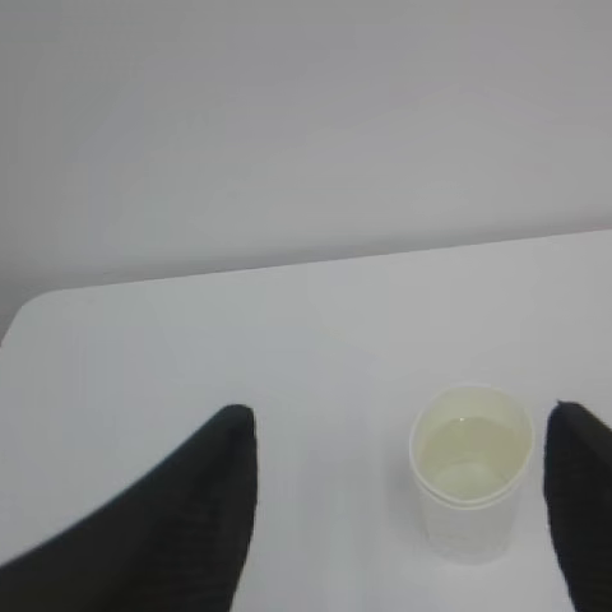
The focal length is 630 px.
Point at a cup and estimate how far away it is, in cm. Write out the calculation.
Pixel: (472, 436)
Edges: (444, 556), (484, 387)
Apparent size = sqrt((484 - 444)**2 + (556 - 387)**2) = 174 px
Real size ~ 10.4 cm
Depth = focal length * real size / apparent size = 630 * 10.4 / 174 = 37.7 cm
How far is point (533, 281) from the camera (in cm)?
57.2
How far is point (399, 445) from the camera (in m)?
0.440
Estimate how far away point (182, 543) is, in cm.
8.1
